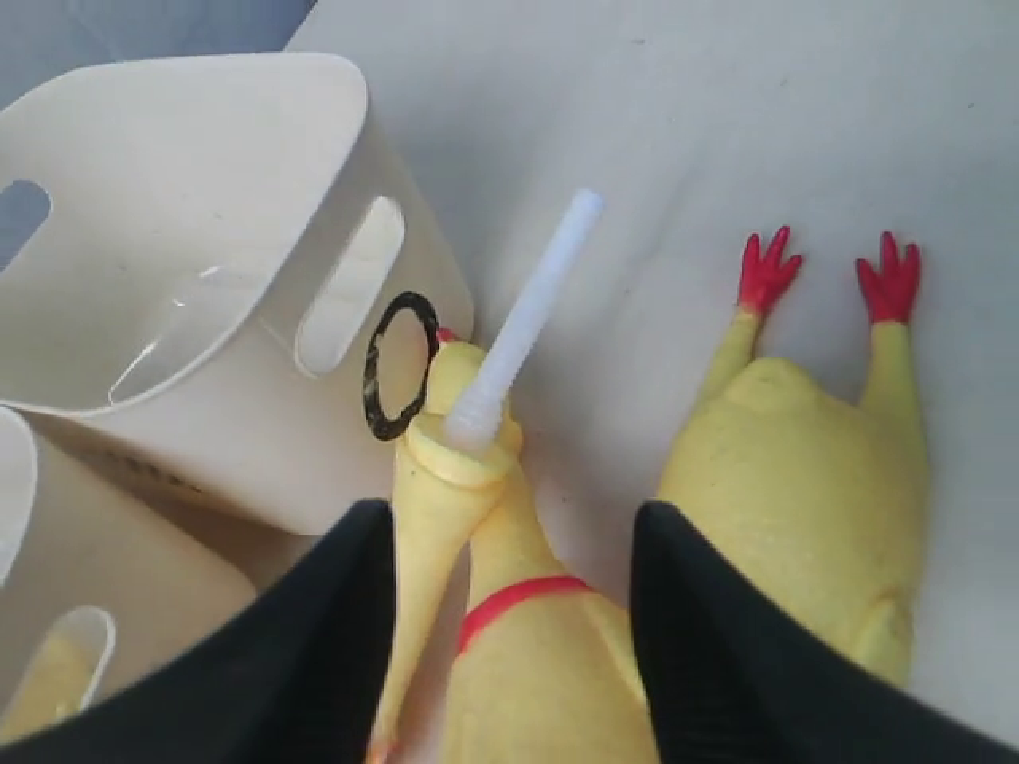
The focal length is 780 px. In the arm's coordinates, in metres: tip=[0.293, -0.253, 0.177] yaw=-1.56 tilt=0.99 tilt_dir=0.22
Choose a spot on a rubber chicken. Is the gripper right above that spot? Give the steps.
Rubber chicken: pixel (801, 481)
Going straight down, the gripper lands at: (680, 742)
Offset right in the picture ≈ 0.053 m
Offset up in the picture ≈ 0.058 m
Picture right, in the arm's axes = (cos(yaw), sin(yaw)) = (cos(-1.56), sin(-1.56)) = (0.011, -1.000)
Picture up, in the arm's axes = (-sin(yaw), cos(yaw)) = (1.000, 0.011)
Move = offset right * picture right + offset up * picture up = 0.053 * (0.011, -1.000) + 0.058 * (1.000, 0.011) = (0.059, -0.052) m
Target = tip + move = (0.293, -0.253) + (0.059, -0.052) = (0.352, -0.305) m
Length of the move = sqrt(0.059^2 + (-0.052)^2) = 0.079 m
Lined up (within 0.02 m)? 0.079 >= 0.02, so no
